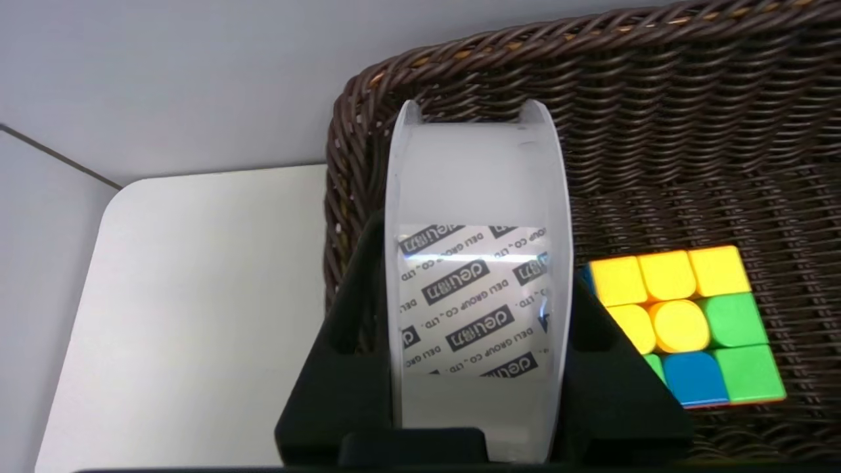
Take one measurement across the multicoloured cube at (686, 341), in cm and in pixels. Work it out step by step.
True size ~ 5.5 cm
Edges: (658, 253), (708, 406)
Size in the image = sqrt((708 - 658)**2 + (406 - 253)**2) = 161 px
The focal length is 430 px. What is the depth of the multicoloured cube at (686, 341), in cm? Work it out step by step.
Distance = focal length * true size / size in the image = 430 * 5.5 / 161 = 14.7 cm
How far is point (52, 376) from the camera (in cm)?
26.9
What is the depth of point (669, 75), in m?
0.17
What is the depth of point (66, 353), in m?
0.28
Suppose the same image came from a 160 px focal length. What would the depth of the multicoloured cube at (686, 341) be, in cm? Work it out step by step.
Distance = focal length * true size / size in the image = 160 * 5.5 / 161 = 5.5 cm
